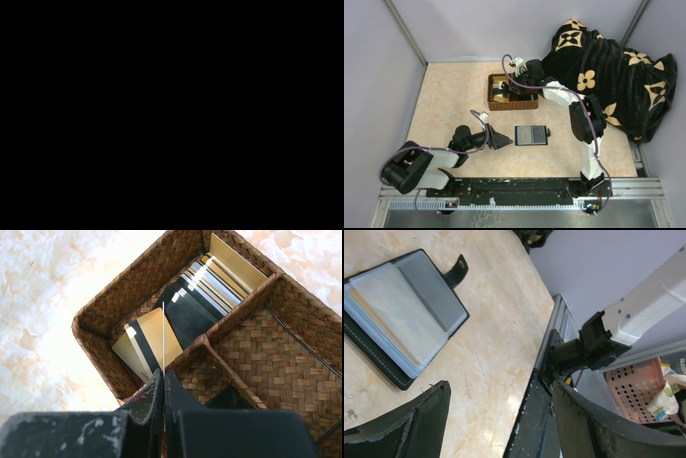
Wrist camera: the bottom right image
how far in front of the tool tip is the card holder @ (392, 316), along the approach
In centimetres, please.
approximately 8.6 cm

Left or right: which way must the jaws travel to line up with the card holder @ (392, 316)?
left

